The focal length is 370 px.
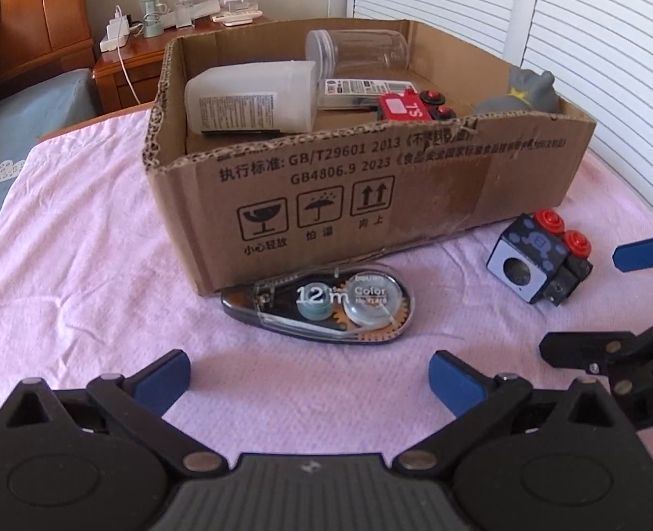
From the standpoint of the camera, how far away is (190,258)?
5.75 inches

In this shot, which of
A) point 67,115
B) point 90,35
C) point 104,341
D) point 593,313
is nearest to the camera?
point 104,341

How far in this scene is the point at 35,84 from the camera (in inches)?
26.13

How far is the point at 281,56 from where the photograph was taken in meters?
0.32

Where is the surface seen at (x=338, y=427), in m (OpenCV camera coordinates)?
(0.005, 0.063, 0.134)

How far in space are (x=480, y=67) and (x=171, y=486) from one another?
335 mm

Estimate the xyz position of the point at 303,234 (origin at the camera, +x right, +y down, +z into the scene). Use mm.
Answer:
(-10, -14, 160)

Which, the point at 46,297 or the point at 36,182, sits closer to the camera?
the point at 46,297

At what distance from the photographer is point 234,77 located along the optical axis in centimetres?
20.9

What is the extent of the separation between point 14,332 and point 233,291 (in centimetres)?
13.5

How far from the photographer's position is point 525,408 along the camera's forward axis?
0.08m

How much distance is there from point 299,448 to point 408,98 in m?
0.22

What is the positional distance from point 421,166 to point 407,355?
8.3 centimetres

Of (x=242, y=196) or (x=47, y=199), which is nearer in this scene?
(x=242, y=196)

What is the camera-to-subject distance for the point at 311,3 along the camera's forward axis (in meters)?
1.04

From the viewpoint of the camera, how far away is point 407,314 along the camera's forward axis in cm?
16.4

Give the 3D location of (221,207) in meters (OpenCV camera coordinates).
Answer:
(-0.039, -0.022, 0.133)

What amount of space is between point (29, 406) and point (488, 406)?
0.379 feet

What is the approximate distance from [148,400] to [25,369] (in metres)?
0.10

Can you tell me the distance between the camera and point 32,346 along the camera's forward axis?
0.14 metres

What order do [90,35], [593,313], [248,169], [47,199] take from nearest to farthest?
[248,169], [593,313], [47,199], [90,35]

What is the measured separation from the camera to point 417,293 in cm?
17.8

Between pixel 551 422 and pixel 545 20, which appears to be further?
pixel 545 20
